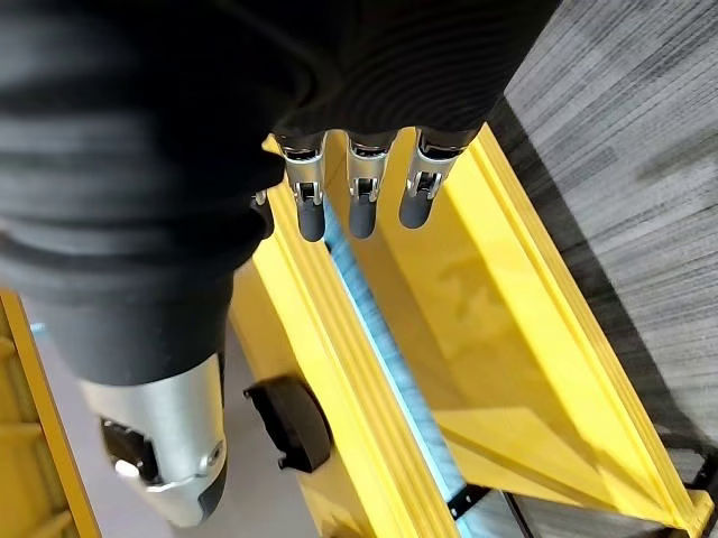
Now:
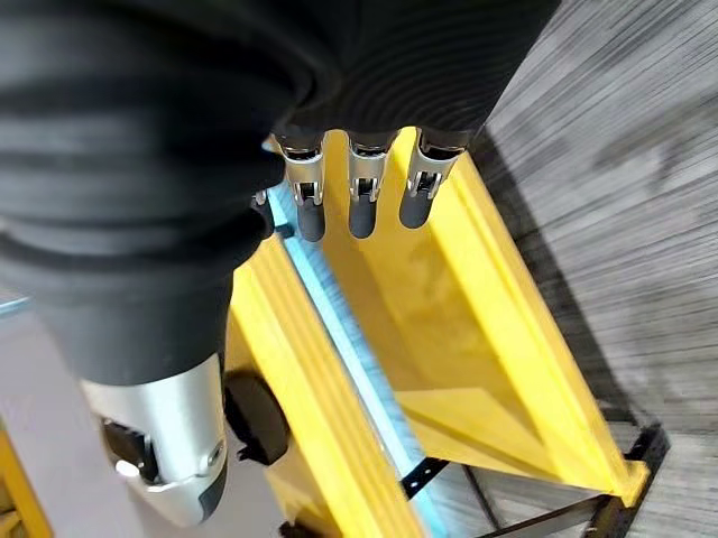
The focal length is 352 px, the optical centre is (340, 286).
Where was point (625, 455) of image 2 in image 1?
[688, 485]
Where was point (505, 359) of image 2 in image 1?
[553, 376]
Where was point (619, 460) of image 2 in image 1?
[682, 490]
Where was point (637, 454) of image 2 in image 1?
[702, 484]
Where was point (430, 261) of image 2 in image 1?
[470, 274]
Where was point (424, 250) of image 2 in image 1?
[464, 262]
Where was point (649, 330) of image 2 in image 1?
[712, 348]
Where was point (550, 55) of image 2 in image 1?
[593, 66]
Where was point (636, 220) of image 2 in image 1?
[694, 230]
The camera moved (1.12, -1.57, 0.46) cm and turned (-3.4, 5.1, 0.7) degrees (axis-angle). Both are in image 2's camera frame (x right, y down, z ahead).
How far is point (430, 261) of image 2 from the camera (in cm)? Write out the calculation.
Same point in image 1: (470, 274)
Lens distortion: small
Without the rotation = (470, 274) rotated by (3.4, -5.1, -0.7) degrees = (436, 252)
Parallax in y = 252 - 261 = -9 px, too small to triangulate
Depth ~ 59.9 cm
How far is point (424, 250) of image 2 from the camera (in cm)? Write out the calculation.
Same point in image 1: (464, 262)
Lens distortion: small
Without the rotation = (464, 262) rotated by (3.4, -5.1, -0.7) degrees = (430, 241)
Parallax in y = 241 - 250 = -9 px, too small to triangulate
Depth ~ 59.9 cm
